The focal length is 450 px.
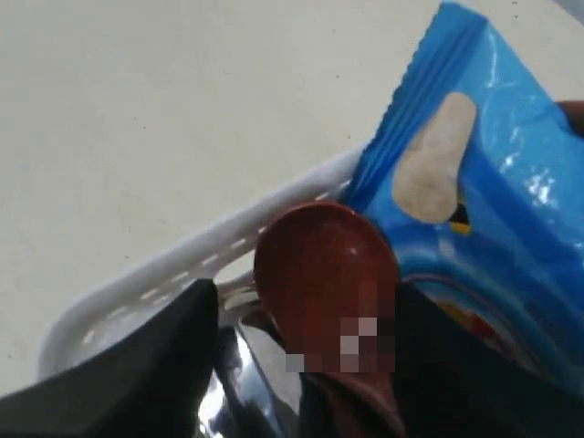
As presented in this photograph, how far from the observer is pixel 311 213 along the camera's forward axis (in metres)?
0.123

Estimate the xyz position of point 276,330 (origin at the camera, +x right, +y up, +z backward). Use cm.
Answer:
(-0.4, -3.9, -13.4)

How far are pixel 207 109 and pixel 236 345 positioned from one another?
143 mm

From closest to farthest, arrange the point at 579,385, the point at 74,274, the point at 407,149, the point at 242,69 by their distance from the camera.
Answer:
1. the point at 579,385
2. the point at 407,149
3. the point at 74,274
4. the point at 242,69

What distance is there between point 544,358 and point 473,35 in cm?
7.0

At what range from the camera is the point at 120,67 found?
25.5 cm

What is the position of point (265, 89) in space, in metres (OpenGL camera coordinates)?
(-0.014, 0.060, -0.243)

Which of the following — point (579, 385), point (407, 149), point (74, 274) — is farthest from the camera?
point (74, 274)

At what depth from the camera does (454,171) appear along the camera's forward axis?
0.336 ft

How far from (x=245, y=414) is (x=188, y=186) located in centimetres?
12.2

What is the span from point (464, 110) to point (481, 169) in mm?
14

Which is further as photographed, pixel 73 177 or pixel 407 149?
pixel 73 177

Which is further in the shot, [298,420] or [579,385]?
[298,420]

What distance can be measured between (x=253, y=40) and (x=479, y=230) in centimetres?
19.6

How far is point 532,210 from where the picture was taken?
0.295 ft

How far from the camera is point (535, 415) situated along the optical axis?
0.061 meters

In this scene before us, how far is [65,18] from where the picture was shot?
271 mm

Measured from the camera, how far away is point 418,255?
11.5 centimetres

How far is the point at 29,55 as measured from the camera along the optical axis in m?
0.261

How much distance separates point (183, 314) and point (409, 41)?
0.693 ft

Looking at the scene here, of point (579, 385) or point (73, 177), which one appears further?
point (73, 177)

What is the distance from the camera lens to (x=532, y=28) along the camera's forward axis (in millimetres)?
250

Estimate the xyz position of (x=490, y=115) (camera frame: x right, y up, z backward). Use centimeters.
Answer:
(4.3, 1.8, -9.7)
